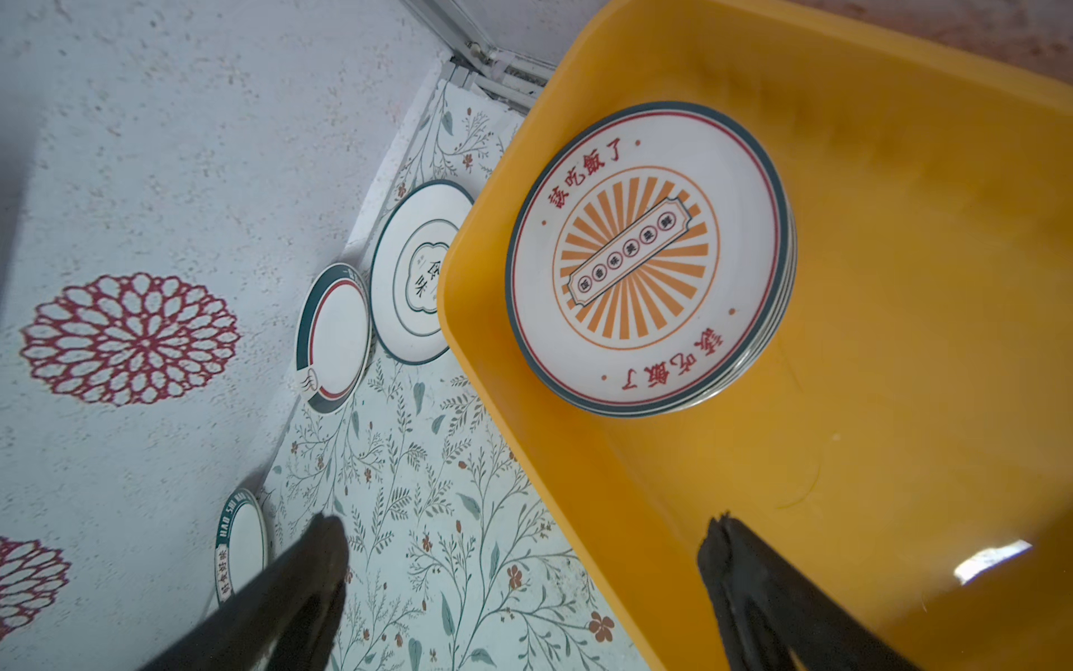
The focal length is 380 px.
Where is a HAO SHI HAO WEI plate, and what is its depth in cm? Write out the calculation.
Location: (654, 253)
Edge pixels: (507, 303), (791, 216)
Size in pixels = √((791 − 507)² + (303 − 216)²) = 297 px
True size ≈ 17.7 cm
Depth = focal length × true size ÷ size in pixels = 380 × 17.7 ÷ 297 = 22.6 cm
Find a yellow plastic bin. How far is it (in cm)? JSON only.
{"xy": [884, 445], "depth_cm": 18.4}
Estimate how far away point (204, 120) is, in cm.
36.4
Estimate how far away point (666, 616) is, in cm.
18.8
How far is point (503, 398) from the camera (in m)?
0.245
